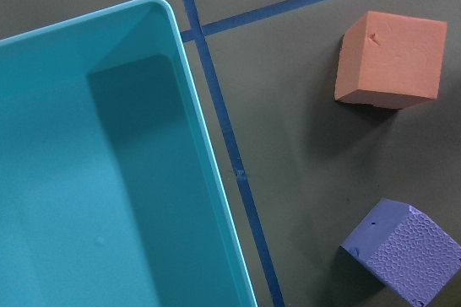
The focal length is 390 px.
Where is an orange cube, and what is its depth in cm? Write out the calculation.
Location: (392, 54)
Edge pixels: (340, 54), (441, 68)
Apparent span = √((441 - 340)² + (68 - 54)²) = 102 px
Physical span ≈ 8.1 cm
Depth = focal length × physical span / apparent span = 390 × 8.1 / 102 = 31.0 cm
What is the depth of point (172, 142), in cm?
36.3
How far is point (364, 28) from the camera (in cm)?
30.8
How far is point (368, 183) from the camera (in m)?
0.366
